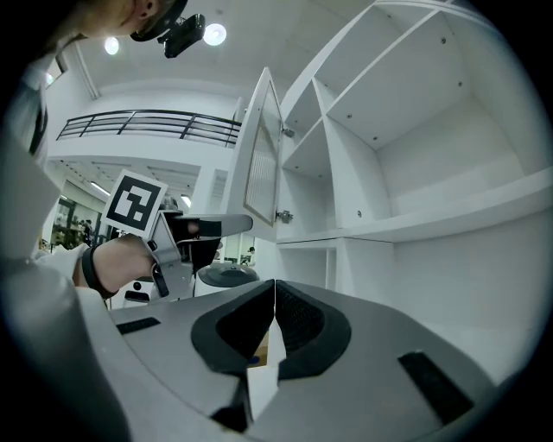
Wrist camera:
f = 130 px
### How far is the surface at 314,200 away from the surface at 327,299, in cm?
Roughly 53.4 cm.

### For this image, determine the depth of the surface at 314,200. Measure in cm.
Roughly 56.6 cm.

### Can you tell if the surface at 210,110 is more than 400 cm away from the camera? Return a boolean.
False

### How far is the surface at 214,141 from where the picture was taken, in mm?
Roughly 2112 mm.

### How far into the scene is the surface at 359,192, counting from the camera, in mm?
Roughly 253 mm.

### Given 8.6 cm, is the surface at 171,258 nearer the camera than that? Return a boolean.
False

